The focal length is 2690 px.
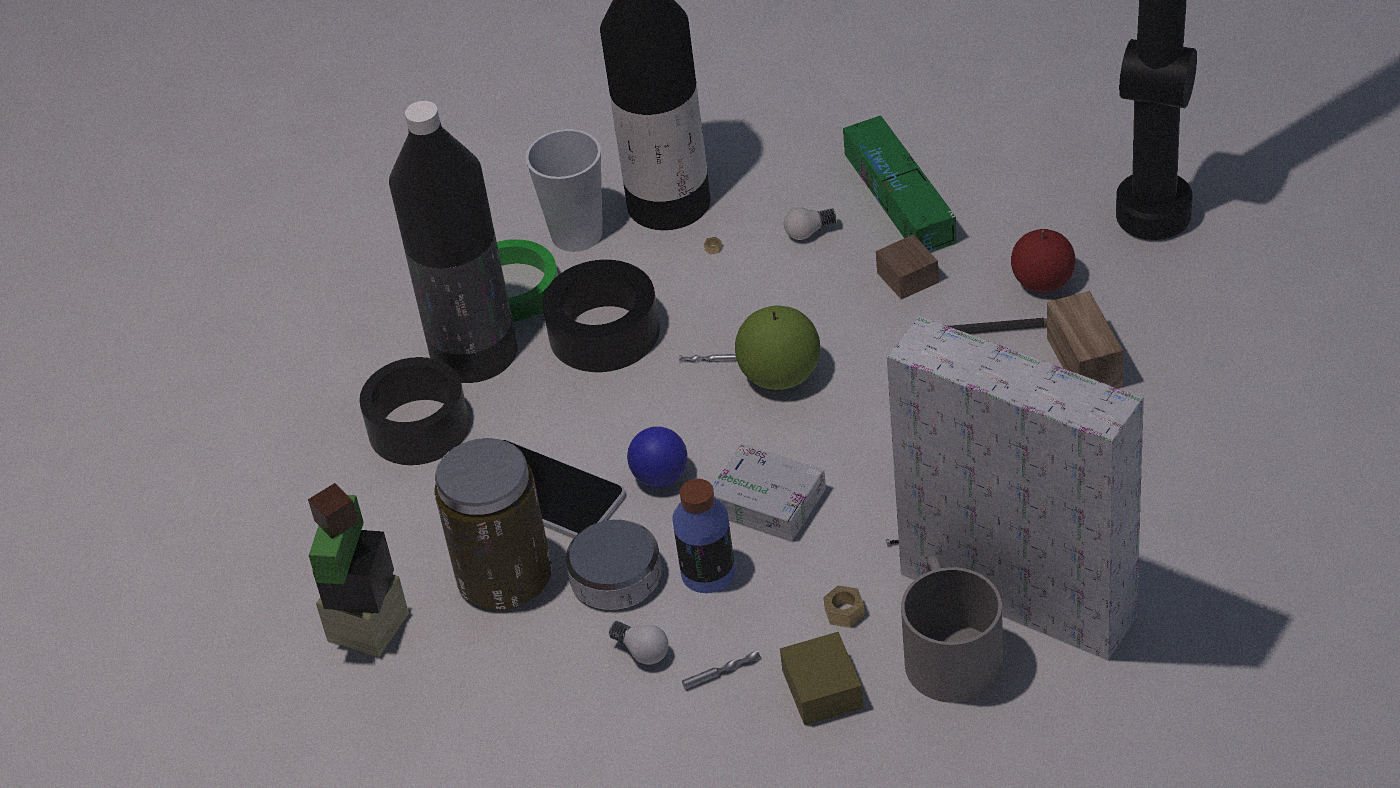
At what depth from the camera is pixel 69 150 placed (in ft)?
9.76

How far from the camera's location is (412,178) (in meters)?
2.49

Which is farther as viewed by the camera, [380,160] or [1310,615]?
[380,160]

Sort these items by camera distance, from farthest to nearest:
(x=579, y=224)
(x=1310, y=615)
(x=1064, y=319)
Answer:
(x=579, y=224) → (x=1064, y=319) → (x=1310, y=615)

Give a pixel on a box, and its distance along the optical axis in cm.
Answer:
[769,491], 248.1 cm

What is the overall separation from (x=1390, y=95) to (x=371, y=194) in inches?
42.55

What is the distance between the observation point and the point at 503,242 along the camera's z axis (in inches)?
108.78

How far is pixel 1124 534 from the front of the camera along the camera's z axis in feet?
7.40

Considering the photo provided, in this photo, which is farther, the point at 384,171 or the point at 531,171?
the point at 384,171

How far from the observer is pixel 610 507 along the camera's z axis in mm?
2513

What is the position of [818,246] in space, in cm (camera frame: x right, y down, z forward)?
(12.1, -15.1, 274.9)

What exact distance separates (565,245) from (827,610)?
571 mm

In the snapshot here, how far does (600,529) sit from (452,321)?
0.921 feet

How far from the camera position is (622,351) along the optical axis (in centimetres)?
263.7

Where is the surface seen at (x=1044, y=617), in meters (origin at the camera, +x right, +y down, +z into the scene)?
(0.301, 0.195, 2.352)

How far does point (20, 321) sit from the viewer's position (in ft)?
9.14

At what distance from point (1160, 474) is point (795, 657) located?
0.40 meters

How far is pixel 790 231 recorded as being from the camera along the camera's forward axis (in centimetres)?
274.1
